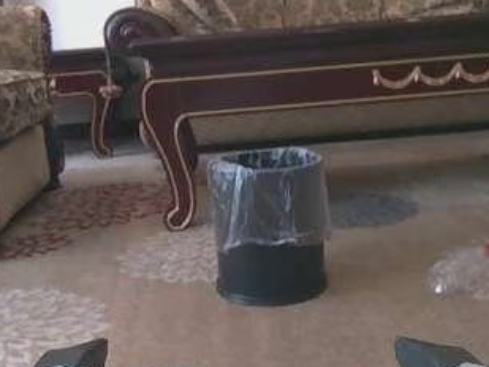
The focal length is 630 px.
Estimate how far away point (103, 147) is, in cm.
292.3
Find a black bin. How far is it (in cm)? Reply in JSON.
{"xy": [269, 192], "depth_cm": 111.6}
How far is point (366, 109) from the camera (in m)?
2.742
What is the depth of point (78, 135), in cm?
360.5
